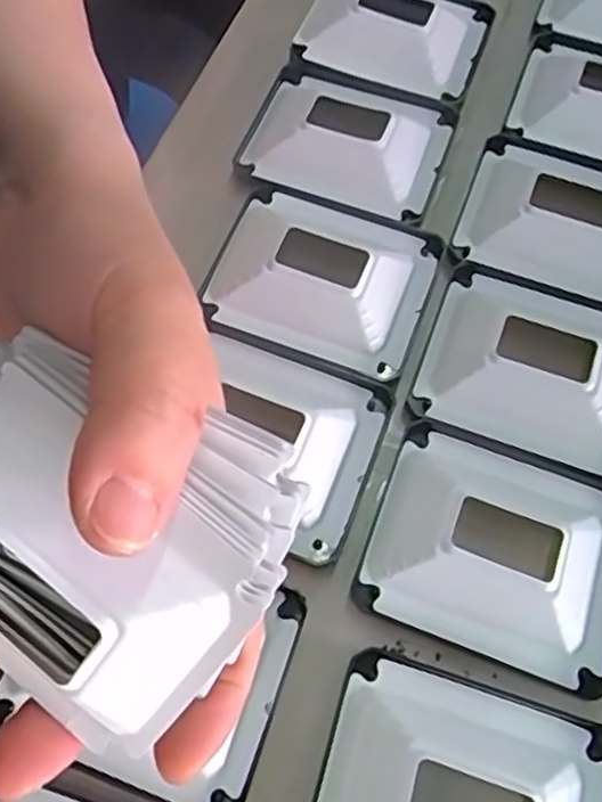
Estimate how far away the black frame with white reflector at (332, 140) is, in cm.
30.8
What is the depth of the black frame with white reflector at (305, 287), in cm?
27.7
